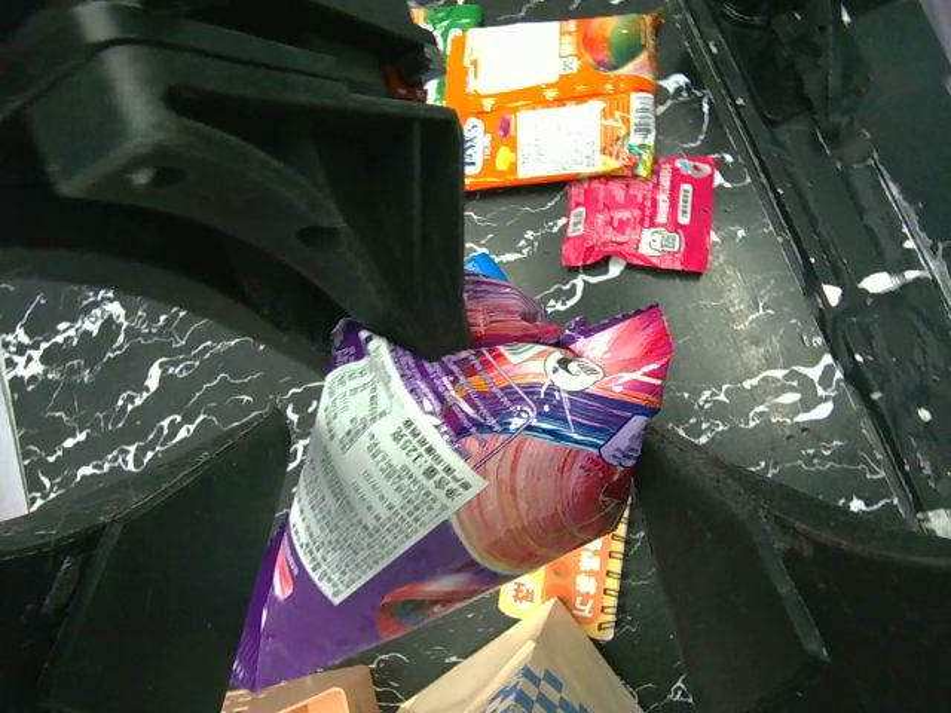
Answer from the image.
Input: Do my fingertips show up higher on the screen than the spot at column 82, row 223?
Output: No.
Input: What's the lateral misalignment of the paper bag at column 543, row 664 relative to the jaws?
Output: Right 4.5cm.
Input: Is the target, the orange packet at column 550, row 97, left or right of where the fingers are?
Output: Right.
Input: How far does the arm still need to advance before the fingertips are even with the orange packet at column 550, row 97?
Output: 34.6cm.
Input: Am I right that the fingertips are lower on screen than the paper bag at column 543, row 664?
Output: No.
